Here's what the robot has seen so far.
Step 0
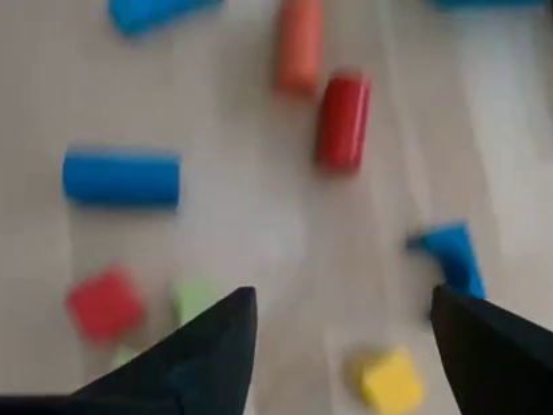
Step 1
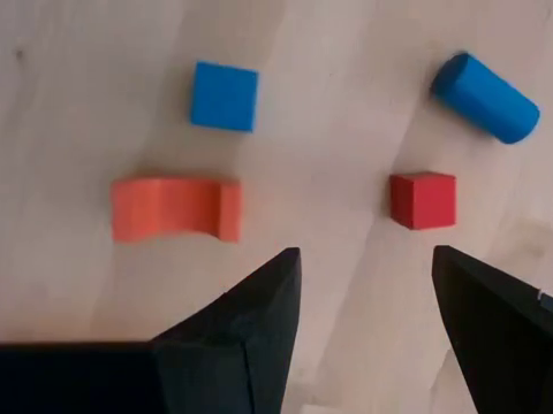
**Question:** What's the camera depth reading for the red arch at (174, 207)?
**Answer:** Approximately 196mm.

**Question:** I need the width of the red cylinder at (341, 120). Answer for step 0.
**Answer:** That'd be about 32mm.

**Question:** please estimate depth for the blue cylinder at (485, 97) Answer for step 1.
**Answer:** It's roughly 217mm from the lens.

